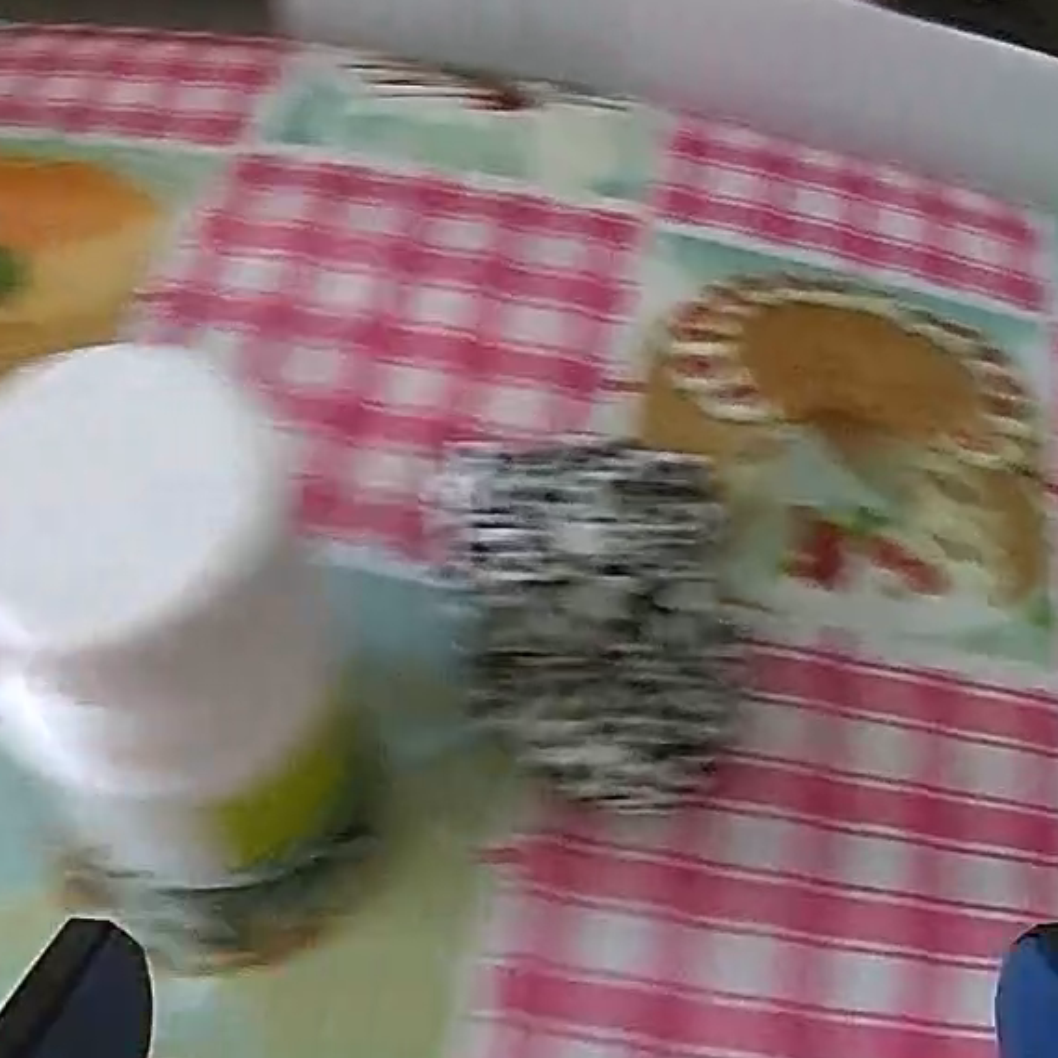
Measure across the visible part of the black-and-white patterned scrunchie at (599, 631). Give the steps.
Physical size ≈ 8.0 cm
Edges: (579, 436), (630, 816)
Size in pixels = √((630 − 579)² + (816 − 436)²) = 383 px
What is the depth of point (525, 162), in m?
0.314
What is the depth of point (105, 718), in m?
0.145
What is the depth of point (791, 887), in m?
0.225
